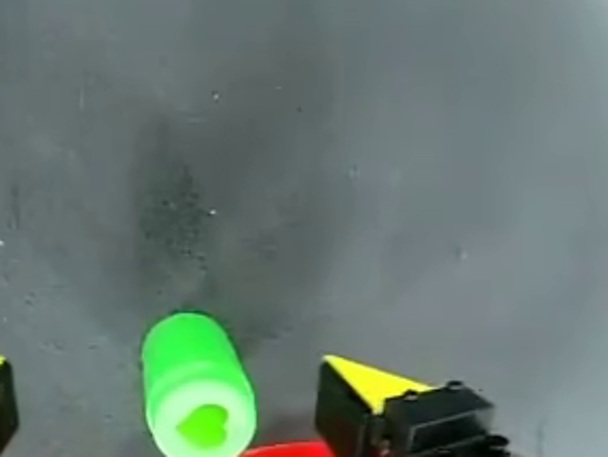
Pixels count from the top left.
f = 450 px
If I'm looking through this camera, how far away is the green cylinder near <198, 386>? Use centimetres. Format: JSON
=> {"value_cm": 8.6}
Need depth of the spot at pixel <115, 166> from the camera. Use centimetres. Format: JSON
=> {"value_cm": 12.6}
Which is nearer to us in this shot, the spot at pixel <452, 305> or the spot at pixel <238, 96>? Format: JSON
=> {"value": "spot at pixel <238, 96>"}
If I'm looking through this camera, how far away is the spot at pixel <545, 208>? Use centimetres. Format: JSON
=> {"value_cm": 17.8}
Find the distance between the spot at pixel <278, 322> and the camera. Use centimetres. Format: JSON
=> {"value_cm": 14.2}
